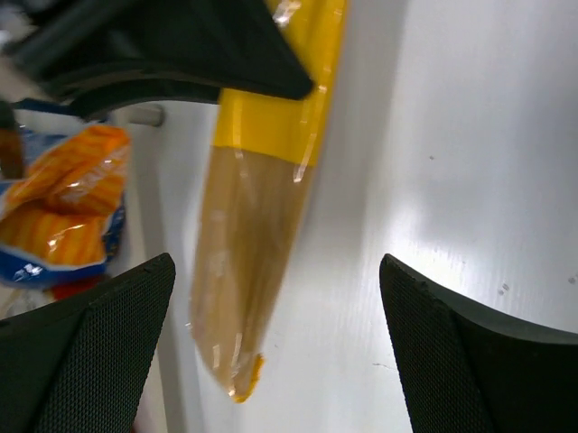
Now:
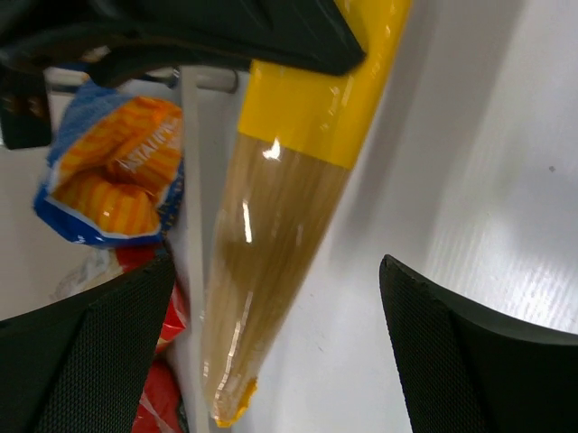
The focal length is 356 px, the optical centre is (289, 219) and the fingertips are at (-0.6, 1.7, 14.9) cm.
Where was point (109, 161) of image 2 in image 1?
[52, 193]
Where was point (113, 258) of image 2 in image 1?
[48, 298]
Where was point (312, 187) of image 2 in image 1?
[289, 186]
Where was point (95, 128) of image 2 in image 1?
[46, 157]
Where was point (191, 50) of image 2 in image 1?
[169, 86]
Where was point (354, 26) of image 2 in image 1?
[304, 64]
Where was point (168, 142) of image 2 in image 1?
[116, 170]
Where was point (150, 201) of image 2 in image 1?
[99, 228]
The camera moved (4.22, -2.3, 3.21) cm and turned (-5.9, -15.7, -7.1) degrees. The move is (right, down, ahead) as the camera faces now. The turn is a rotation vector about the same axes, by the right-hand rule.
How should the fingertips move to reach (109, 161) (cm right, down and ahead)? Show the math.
Match in image 1: (52, 193)
Lens distortion: small
Corrected for the turn = (52, 193) rotated by (5.9, 15.7, 7.1) degrees = (177, 141)
Disparity in x = 177 − 109 = 68 px
Pixels from centre = 177 − 289 = -112 px
Depth = (focal length × move right − pixels from centre × move ahead) ÷ disparity = (356 × 4.22 − (-112) × 3.21) ÷ 68 = (1502.32 − (-359.52)) ÷ 68 = 1861.84 ÷ 68 = 27.4 cm
Right of the camera = (x − centre x) × depth ÷ focal length = (109 − 289) × 27.4 ÷ 356 = -13.9 cm
Down from the camera = (y − centre y) × depth ÷ focal length = (161 − 219) × 27.4 ÷ 356 = -4.5 cm
From the fingertips = (right, down, depth) − fingertips = (-13.9, -4.5, 27.4) − (-0.6, 1.7, 14.9) = (-13.3, -6.2, 12.5) cm
Would closing now pinch that exact spot? no
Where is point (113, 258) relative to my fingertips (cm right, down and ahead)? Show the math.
Match in image 1: (48, 298)
Lens distortion: small
Corrected for the turn = (48, 298) rotated by (5.9, 15.7, 7.1) degrees = (168, 232)
Disparity in x = 168 − 113 = 55 px
Pixels from centre = 168 − 289 = -121 px
Depth = (focal length × move right − pixels from centre × move ahead) ÷ disparity = (356 × 4.22 − (-121) × 3.21) ÷ 55 = (1502.32 − (-388.41)) ÷ 55 = 1890.73 ÷ 55 = 34.4 cm
Right of the camera = (x − centre x) × depth ÷ focal length = (113 − 289) × 34.4 ÷ 356 = -17.0 cm
Down from the camera = (y − centre y) × depth ÷ focal length = (258 − 219) × 34.4 ÷ 356 = 3.8 cm
From the fingertips = (right, down, depth) − fingertips = (-17.0, 3.8, 34.4) − (-0.6, 1.7, 14.9) = (-16.4, 2.1, 19.5) cm
Would closing now pinch that exact spot? no
